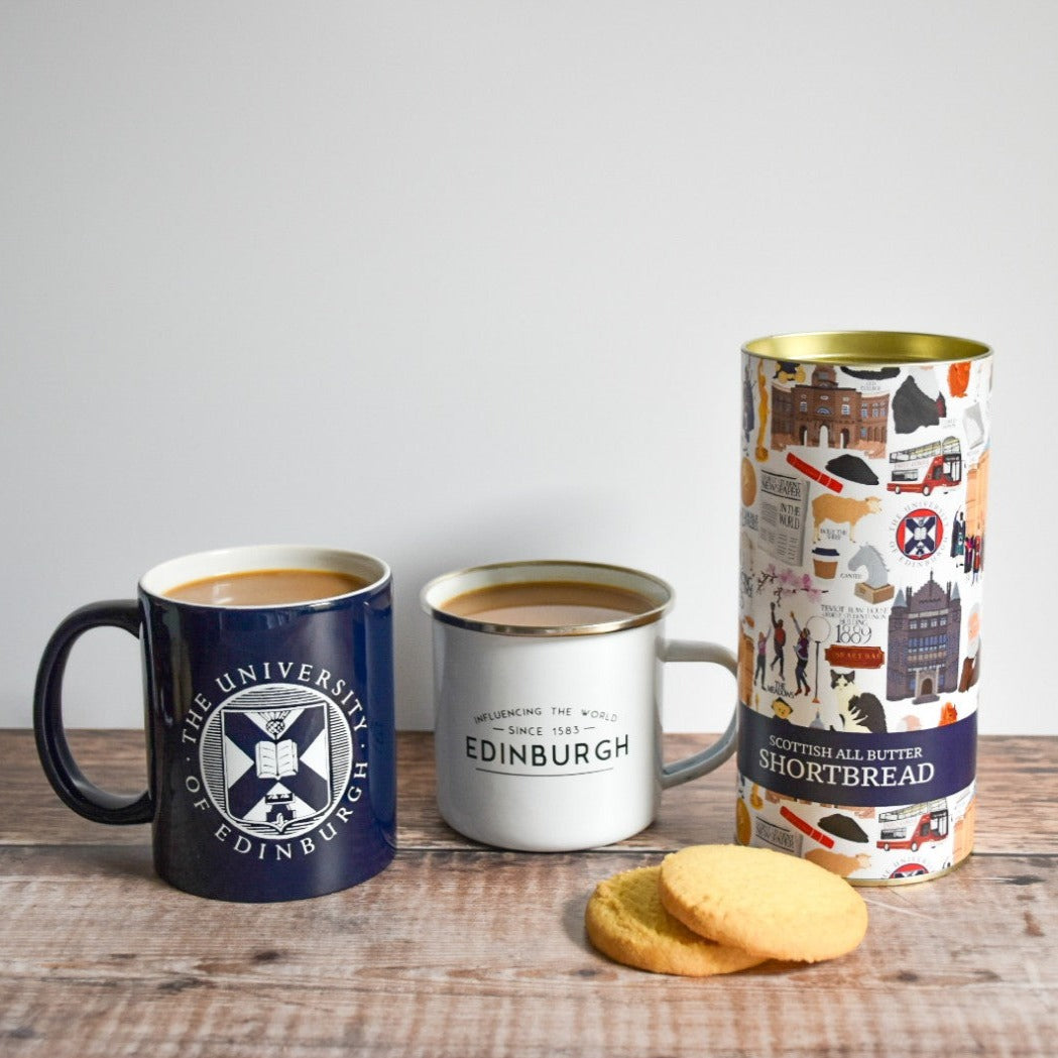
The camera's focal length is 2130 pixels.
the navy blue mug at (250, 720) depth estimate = 66 centimetres.
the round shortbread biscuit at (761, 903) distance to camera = 64 centimetres.
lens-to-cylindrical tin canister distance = 66 centimetres.
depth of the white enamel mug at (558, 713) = 70 centimetres.
